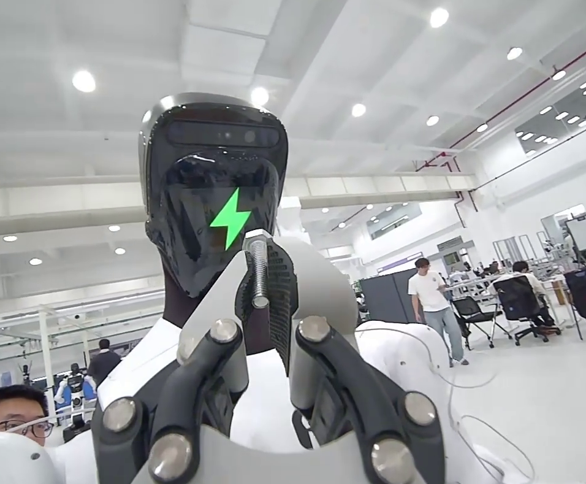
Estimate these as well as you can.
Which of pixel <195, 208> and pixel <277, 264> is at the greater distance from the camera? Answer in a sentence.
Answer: I think pixel <195, 208>.
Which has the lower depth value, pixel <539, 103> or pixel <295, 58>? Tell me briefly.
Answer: pixel <295, 58>
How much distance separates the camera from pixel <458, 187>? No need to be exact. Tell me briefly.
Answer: 7.1 metres from the camera.
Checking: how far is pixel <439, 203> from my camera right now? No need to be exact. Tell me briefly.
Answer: 7.2 metres, roughly.
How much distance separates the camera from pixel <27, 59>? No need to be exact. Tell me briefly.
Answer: About 2.9 metres.
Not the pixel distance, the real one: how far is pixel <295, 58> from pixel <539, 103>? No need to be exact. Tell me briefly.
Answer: Estimated: 5.4 metres.
